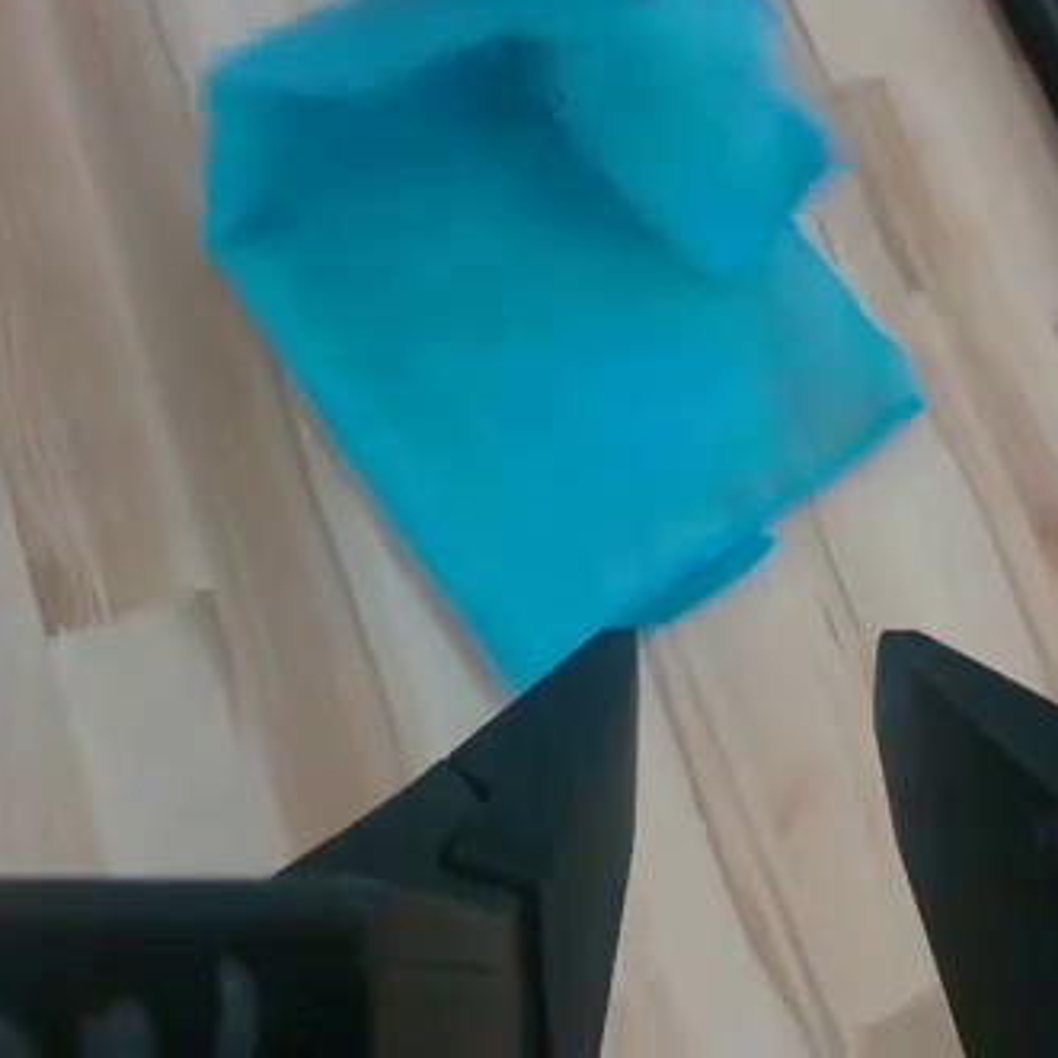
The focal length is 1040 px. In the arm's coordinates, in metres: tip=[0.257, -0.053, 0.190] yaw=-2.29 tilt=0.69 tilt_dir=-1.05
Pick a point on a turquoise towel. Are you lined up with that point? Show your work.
Turquoise towel: at (516, 145)
Spot straight below the gripper: (512, 744)
Offset right in the picture ≈ -0.008 m
Offset up in the picture ≈ 0.198 m
Picture right, in the arm's axes = (cos(yaw), sin(yaw)) = (cos(-2.29), sin(-2.29)) = (-0.659, -0.752)
Picture up, in the arm's axes = (-sin(yaw), cos(yaw)) = (0.752, -0.659)
Move = offset right × picture right + offset up × picture up = -0.008 × (-0.659, -0.752) + 0.198 × (0.752, -0.659) = (0.154, -0.124) m
Target = tip + move = (0.257, -0.053) + (0.154, -0.124) = (0.411, -0.177) m
Length of the move = √(0.154² + (-0.124)²) = 0.198 m
Lined up (within 0.02 m)? 0.198 ≥ 0.02, so no
